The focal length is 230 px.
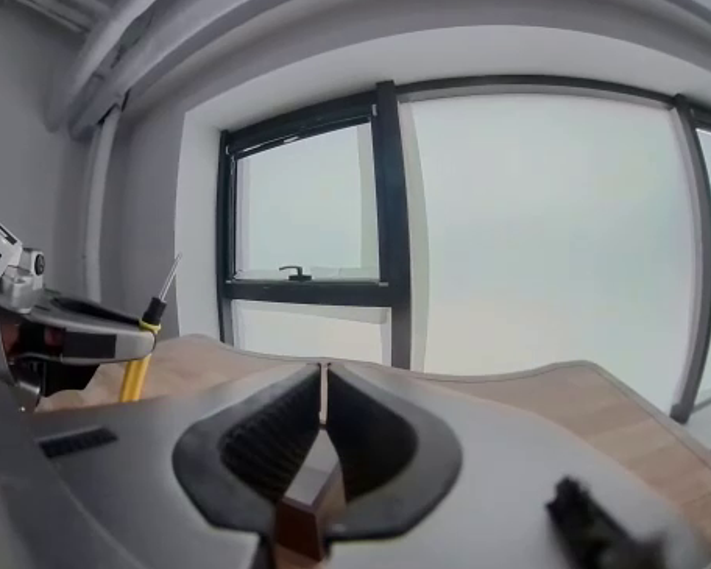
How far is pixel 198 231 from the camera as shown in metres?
0.981

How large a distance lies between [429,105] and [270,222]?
3.103ft

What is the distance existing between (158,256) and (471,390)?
1320 millimetres

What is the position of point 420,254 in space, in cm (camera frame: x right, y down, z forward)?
(26.3, -11.6, 94.2)

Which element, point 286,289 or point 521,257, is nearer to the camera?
point 521,257

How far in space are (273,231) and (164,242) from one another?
0.541 m

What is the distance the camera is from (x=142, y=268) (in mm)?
957

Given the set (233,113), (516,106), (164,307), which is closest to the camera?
(164,307)

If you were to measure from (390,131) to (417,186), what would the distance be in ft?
0.817

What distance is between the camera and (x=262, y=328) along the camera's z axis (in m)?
1.179

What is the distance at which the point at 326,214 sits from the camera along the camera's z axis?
102.8 cm

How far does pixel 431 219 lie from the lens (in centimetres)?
92.8

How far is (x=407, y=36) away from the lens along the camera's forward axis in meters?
0.540

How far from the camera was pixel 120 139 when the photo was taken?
35.79 inches

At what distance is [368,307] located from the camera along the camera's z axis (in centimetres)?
100.4

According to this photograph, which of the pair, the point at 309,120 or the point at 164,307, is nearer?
the point at 164,307

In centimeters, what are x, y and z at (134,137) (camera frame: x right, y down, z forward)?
(-141.6, -90.7, 94.1)
